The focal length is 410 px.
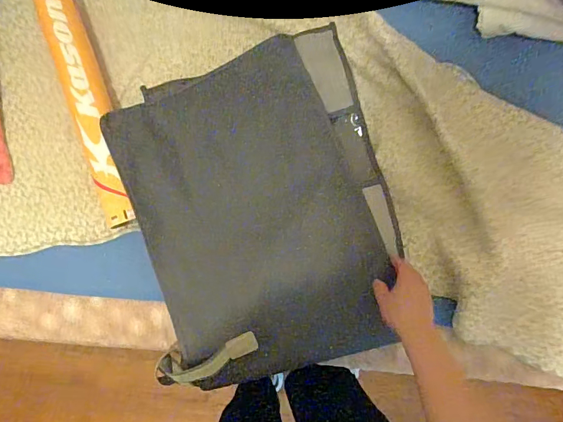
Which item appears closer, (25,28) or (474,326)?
(474,326)

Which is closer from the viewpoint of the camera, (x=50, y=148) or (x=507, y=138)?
(x=507, y=138)

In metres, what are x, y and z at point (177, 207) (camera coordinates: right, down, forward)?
(-0.173, -0.005, 0.677)

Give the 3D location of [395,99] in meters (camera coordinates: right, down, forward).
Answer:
(0.176, -0.173, 0.644)

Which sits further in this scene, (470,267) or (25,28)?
(25,28)

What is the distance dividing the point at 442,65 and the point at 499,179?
200 mm

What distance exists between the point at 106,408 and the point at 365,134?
1.194 metres

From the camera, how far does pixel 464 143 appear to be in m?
0.602

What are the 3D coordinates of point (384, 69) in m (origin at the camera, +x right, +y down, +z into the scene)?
(0.158, -0.218, 0.641)

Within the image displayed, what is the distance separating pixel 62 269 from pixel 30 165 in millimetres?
194

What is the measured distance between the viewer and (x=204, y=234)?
2.217 ft

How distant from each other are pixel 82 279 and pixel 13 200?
0.633 feet

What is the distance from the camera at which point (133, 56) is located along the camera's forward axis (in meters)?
0.704

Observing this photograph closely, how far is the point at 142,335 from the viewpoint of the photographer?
0.710m

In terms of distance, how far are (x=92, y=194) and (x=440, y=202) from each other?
582 millimetres

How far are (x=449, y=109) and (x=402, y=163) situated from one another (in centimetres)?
10.2

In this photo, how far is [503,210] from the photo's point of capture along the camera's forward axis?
59.9cm

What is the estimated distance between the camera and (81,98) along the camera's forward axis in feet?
2.119

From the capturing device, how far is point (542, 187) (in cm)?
61.7

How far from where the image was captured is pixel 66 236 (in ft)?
2.312

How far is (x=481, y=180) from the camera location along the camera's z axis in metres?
0.588
